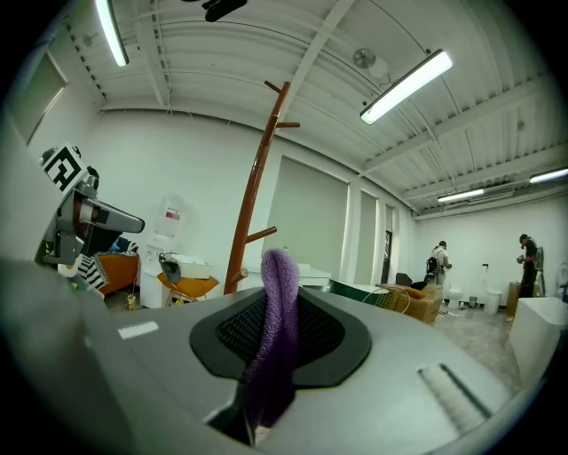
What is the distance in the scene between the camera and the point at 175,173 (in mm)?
1401

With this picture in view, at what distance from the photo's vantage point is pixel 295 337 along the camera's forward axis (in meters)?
0.073

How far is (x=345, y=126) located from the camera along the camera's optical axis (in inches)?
62.84

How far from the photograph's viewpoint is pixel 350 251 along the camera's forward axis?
2.163 m

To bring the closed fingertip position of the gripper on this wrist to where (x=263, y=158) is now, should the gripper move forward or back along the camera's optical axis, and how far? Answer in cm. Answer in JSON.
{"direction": "forward", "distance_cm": 24.5}

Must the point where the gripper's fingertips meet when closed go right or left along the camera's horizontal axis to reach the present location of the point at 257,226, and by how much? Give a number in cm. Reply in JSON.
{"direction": "left", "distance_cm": 33.9}

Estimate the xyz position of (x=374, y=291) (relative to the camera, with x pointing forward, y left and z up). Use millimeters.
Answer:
(1392, -1128, -874)

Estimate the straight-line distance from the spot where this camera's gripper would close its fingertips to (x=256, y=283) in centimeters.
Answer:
120.6

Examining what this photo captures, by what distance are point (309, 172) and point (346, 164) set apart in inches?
28.95

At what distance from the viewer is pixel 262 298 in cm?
8.6

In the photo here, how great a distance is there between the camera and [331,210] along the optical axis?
2.217 m

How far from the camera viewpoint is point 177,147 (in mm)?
1425

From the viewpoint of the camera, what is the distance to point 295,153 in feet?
6.780

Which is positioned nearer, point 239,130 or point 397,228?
point 239,130

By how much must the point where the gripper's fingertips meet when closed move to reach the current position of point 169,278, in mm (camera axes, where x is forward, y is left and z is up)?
(696, 888, -382)

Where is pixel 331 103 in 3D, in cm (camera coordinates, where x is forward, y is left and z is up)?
(130.3, -59.1, 149.8)

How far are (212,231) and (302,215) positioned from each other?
1.254m

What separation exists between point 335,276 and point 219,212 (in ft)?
6.665

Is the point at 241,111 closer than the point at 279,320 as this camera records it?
No

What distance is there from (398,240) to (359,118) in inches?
113.77

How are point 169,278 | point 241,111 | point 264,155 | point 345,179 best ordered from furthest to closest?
point 345,179, point 241,111, point 169,278, point 264,155

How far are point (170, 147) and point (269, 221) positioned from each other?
1770 millimetres

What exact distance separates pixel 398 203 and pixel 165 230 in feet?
15.228

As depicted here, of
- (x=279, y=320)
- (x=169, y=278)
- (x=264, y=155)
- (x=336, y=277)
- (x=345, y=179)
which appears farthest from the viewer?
(x=345, y=179)

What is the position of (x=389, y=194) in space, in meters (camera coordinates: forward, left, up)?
(2.805, -2.609, 0.708)

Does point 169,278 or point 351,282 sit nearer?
point 169,278

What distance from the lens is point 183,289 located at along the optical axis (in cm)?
81.2
